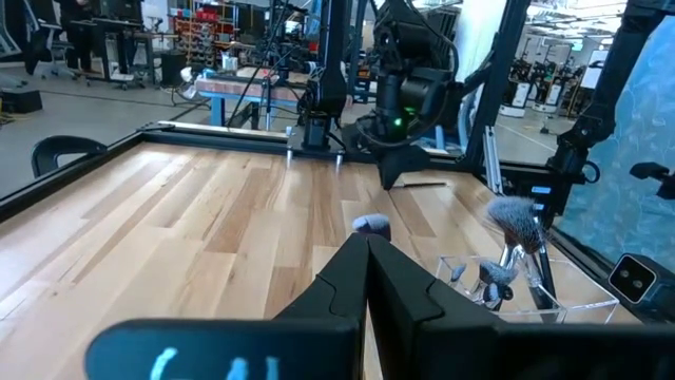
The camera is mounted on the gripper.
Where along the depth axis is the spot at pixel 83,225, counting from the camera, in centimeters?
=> It's roughly 41.1 cm from the lens.
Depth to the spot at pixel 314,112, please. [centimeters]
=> About 71.0 cm.
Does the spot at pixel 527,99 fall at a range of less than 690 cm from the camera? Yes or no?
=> yes
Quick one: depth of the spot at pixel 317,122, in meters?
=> 0.722 m from the camera.
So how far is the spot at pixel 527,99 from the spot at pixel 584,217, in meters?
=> Roughly 2.268 m.
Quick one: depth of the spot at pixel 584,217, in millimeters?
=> Its depth is about 2409 mm.
